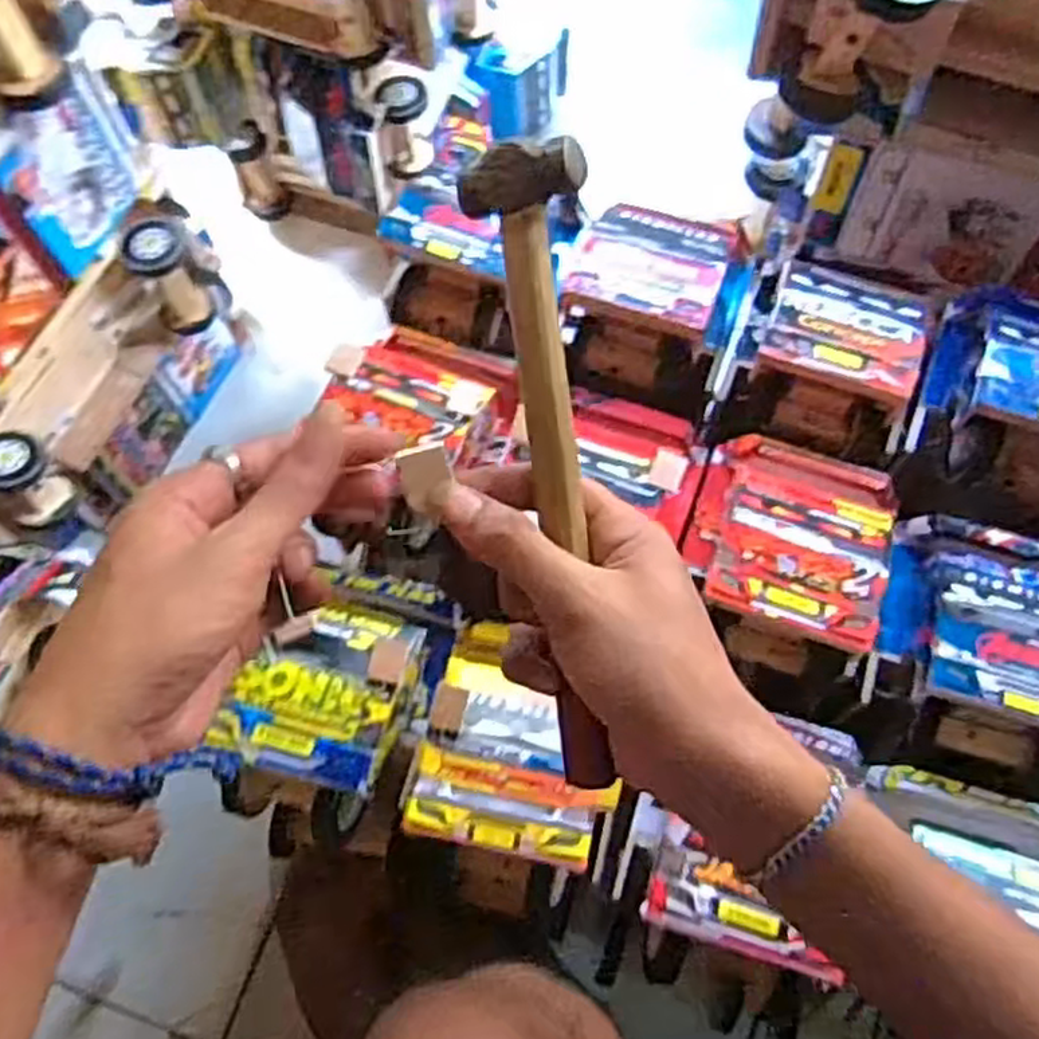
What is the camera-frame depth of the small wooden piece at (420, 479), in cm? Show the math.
Edge pixels: (425, 444), (425, 514)
Real size parallel to the image plane ≈ 2.6 cm
Apparent size = 514 − 444 = 70 px
Focal length ≈ 950 px
Distance from the camera = focal length × real size ÷ apparent size = 950 × 2.6 ÷ 70 = 35.3 cm
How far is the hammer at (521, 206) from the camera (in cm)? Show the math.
Edge pixels: (538, 140), (567, 783)
Real size parallel to the image plane ≈ 23.7 cm
Apparent size = √((567 − 538)² + (783 − 140)²) = 644 px
Distance from the camera = focal length × real size ÷ apparent size = 950 × 23.7 ÷ 644 = 35.0 cm
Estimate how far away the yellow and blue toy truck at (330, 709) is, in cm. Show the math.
Edge pixels: (383, 575), (254, 818)
Real size parallel to the image plane ≈ 17.0 cm
Apparent size = √((383 − 254)² + (818 − 575)²) = 275 px
Distance from the camera = focal length × real size ÷ apparent size = 950 × 17.0 ÷ 275 = 58.7 cm
